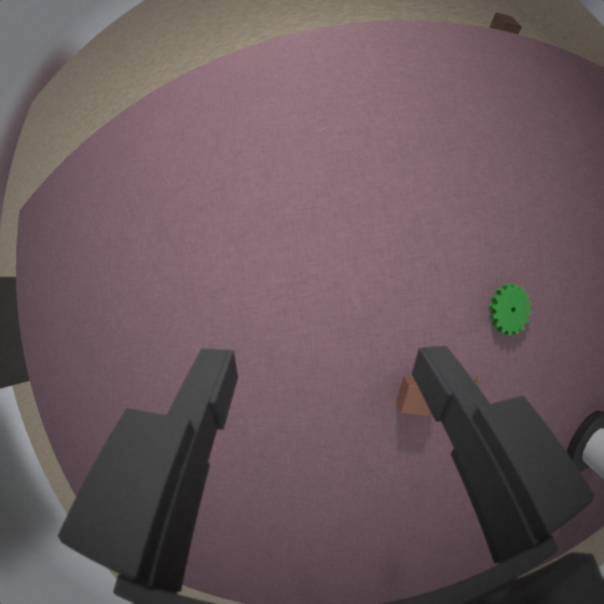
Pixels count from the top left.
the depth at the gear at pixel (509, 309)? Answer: 7.8 inches
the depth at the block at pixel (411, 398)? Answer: 8.0 inches
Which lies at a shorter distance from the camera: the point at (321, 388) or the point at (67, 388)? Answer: the point at (321, 388)
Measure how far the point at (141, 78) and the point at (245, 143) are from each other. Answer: 88.3 inches
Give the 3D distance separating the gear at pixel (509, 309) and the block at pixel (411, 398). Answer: 5.0 inches
